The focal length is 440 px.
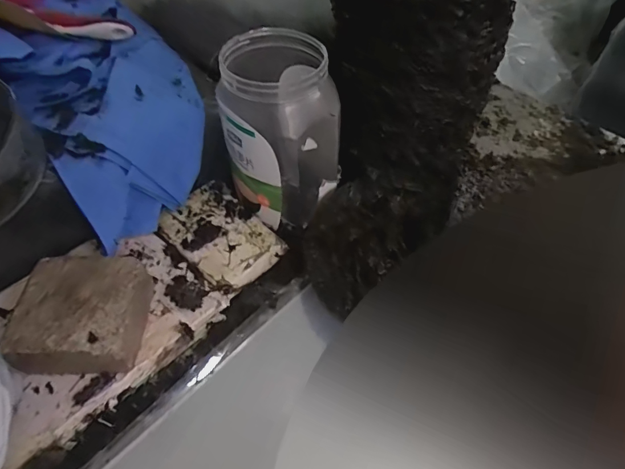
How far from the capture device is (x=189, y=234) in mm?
521

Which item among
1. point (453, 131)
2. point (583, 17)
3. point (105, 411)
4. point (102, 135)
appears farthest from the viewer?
point (583, 17)

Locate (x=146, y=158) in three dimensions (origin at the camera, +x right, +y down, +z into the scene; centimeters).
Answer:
(-18.2, -8.3, 49.1)

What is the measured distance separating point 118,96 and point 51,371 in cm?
28.8

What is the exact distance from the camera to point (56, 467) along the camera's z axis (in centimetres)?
37.8

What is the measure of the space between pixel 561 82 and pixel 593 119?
20.9cm

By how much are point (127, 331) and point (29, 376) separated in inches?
4.14

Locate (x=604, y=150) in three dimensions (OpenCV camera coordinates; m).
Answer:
(0.495, -0.142, 0.712)

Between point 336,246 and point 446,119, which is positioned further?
point 446,119

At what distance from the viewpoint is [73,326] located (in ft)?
1.303

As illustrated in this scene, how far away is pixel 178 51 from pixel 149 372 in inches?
17.77

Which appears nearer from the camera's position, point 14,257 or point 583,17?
point 14,257

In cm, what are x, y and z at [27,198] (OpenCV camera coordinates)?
(-28.0, -3.6, 44.5)

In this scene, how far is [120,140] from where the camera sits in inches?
18.67

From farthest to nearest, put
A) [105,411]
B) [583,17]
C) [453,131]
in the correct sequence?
[583,17] → [453,131] → [105,411]

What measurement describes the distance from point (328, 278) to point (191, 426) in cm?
18.9

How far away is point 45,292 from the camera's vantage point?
1.368 feet

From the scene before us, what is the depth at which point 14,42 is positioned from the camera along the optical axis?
52.6 centimetres

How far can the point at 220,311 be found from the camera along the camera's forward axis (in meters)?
0.478

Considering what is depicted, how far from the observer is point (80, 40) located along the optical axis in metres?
0.540

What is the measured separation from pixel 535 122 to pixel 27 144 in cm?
75.2

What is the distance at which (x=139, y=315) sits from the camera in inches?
16.88

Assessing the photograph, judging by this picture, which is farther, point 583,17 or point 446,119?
point 583,17
